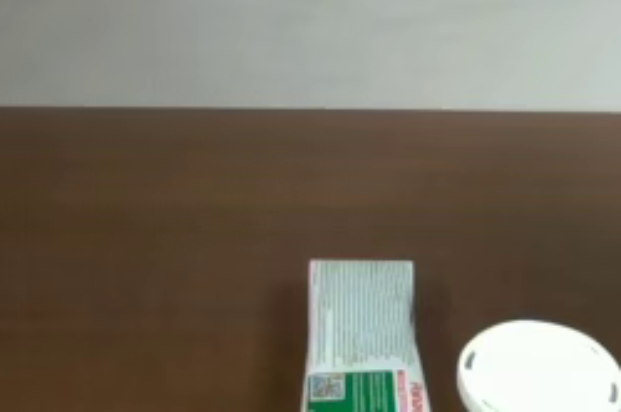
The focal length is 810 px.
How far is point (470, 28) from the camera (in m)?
0.59
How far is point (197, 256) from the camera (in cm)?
44.5
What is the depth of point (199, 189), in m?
0.51
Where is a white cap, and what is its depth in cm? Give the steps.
Position in the image: (540, 380)
Edge pixels: (460, 357), (620, 411)
Span in the image = √((620 - 460)² + (411 - 357)²) = 169 px
Physical span ≈ 3.3 cm
Depth = focal length × physical span / span in the image = 810 × 3.3 / 169 = 15.8 cm
